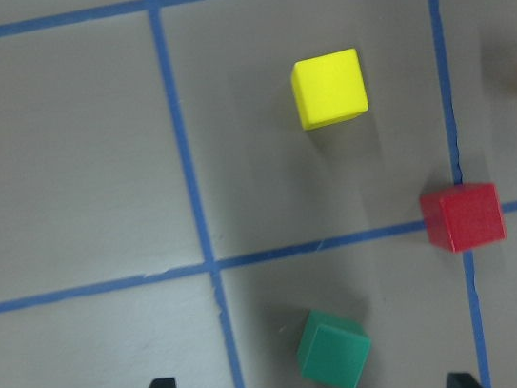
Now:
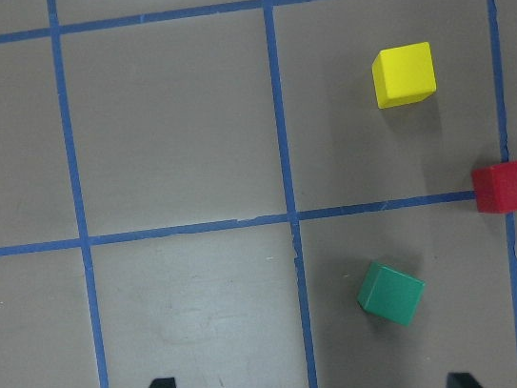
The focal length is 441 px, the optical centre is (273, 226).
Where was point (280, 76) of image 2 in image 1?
[181, 97]
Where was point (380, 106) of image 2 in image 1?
[305, 127]
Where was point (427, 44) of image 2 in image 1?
[353, 51]
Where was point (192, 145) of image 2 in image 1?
[80, 189]
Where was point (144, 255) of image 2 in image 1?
[35, 325]
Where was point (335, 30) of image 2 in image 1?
[245, 36]
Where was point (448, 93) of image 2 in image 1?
[387, 107]
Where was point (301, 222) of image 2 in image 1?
[222, 272]
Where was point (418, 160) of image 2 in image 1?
[356, 188]
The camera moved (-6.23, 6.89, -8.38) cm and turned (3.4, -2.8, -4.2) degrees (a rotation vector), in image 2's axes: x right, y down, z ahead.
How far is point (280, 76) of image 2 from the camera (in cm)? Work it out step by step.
Same point in image 1: (181, 97)
Lens distortion: small
Without the rotation = (181, 97) rotated by (-3.4, 2.8, 4.2) degrees = (213, 120)
Parallax in x = 213 − 280 = -67 px
Pixels from centre = 213 − 273 = -60 px
Depth = (focal length × move right − pixels from centre × move ahead) ÷ parallax = (441 × (-6.23) − (-60) × (-8.38)) ÷ (-67) = (-2747.43 − 502.8) ÷ (-67) = -3250.23 ÷ (-67) = 48.5 cm
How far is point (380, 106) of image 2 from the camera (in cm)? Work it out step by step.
Same point in image 1: (305, 127)
Lens distortion: small
Without the rotation = (305, 127) rotated by (-3.4, 2.8, 4.2) degrees = (332, 157)
Parallax in y = 157 − 106 = 51 px
Pixels from centre = 157 − 226 = -69 px
Depth = (focal length × move down − pixels from centre × move ahead) ÷ parallax = (441 × 6.89 − (-69) × (-8.38)) ÷ 51 = (3038.49 − 578.22) ÷ 51 = 2460.27 ÷ 51 = 48.2 cm
